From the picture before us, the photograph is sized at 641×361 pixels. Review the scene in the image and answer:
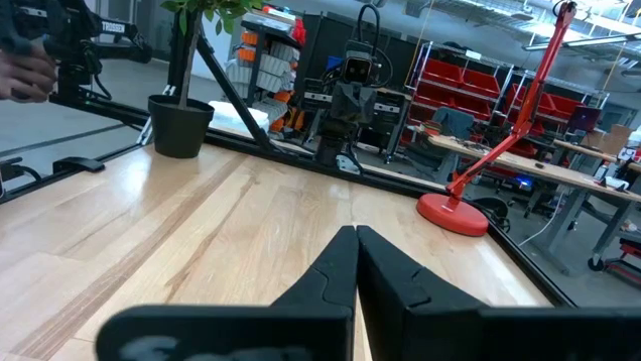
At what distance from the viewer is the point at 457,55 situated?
14.244 ft

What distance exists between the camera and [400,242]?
1.758 feet

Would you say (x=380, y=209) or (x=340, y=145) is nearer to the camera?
(x=380, y=209)

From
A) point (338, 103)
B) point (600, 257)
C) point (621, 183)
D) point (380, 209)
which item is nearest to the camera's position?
point (338, 103)

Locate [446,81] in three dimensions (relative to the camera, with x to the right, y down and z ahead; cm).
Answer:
(160.0, -125.6, 410.8)

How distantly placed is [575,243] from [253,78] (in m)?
3.500

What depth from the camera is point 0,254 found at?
0.983 ft

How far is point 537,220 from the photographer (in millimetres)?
3631

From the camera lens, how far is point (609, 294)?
97.83 inches

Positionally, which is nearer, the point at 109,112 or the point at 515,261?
the point at 515,261

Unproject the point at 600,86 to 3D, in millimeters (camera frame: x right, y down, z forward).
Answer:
(3935, -1326, 4530)

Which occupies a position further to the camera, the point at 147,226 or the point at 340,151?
the point at 340,151

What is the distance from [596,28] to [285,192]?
5614 mm

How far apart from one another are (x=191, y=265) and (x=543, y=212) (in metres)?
4.455

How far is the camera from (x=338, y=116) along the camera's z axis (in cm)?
56.8

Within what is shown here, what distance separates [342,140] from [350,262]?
0.680 metres

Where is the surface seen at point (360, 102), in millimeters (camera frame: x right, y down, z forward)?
(65, -127, 530)

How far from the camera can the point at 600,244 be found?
2.878m

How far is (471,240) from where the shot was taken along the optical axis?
2.021ft

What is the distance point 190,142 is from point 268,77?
7.473ft

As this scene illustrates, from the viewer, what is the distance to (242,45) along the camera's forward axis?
2.613 meters

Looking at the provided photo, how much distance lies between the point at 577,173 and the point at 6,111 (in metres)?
5.050

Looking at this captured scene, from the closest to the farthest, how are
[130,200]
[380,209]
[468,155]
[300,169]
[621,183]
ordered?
[130,200], [380,209], [300,169], [468,155], [621,183]
